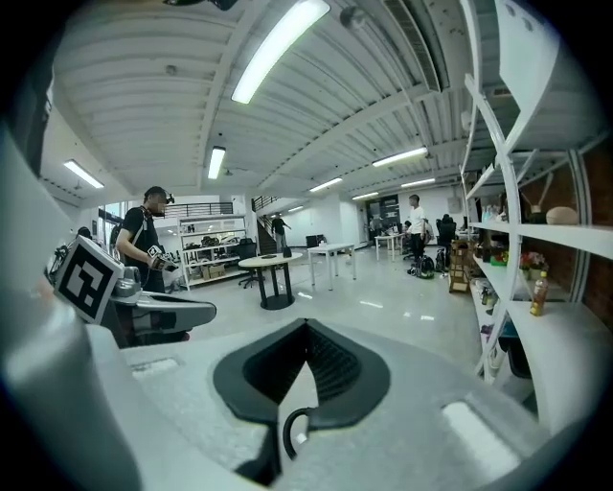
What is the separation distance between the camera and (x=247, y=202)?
4236 millimetres

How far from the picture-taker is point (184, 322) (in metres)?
0.127

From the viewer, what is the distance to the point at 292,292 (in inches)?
102.55

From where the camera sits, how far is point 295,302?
216.2cm

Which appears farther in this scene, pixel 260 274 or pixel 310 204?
pixel 310 204

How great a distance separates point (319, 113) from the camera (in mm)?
1728

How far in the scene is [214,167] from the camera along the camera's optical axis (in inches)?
85.04

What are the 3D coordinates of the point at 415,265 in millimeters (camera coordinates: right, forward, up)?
(2220, 2615, -360)

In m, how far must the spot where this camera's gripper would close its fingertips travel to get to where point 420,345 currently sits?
1.509

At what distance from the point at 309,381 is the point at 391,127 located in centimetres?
370.9

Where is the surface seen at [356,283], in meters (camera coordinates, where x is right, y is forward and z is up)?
(0.924, 2.664, -0.682)

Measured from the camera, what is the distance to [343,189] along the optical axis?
5101 millimetres

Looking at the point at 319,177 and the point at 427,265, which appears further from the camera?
the point at 319,177

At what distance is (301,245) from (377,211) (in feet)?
10.539

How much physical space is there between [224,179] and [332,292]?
3.906m

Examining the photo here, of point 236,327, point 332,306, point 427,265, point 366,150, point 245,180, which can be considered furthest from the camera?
point 245,180

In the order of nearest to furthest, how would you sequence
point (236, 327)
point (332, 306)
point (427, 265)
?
point (236, 327) → point (332, 306) → point (427, 265)

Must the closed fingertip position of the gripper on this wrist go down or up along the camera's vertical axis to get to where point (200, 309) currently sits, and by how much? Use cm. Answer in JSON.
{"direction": "down", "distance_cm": 2.5}

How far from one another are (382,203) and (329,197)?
204.2 centimetres

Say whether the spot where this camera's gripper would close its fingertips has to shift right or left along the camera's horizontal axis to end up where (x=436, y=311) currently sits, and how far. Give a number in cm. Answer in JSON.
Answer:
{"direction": "right", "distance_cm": 152.8}

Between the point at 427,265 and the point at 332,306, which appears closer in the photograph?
the point at 332,306

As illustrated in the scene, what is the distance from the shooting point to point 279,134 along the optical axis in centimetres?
212.4

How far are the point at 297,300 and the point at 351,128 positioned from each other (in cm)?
287.7

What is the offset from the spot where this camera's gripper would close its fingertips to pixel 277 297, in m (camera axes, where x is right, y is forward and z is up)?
(-0.526, 2.254, -0.795)

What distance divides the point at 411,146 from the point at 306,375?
4365 mm

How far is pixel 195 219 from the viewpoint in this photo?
320.8cm

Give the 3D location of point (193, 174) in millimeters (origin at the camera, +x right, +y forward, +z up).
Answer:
(-2685, 2654, 1729)
